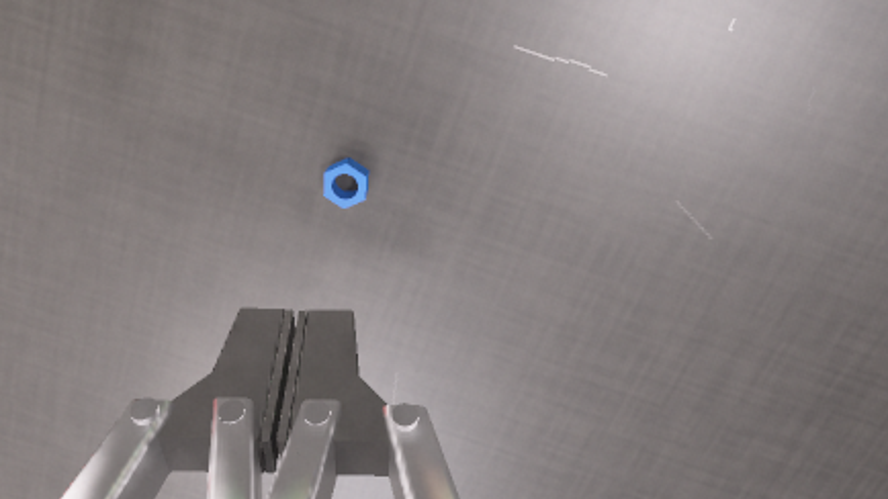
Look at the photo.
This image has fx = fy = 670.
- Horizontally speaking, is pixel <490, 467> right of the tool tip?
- Yes
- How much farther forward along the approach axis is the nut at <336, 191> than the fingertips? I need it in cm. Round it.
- Roughly 7 centimeters
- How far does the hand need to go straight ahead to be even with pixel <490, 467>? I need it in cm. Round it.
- Roughly 4 centimeters
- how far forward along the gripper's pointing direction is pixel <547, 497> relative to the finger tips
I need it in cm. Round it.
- Roughly 4 centimeters
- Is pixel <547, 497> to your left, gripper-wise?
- No
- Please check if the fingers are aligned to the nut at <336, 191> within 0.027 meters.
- Yes
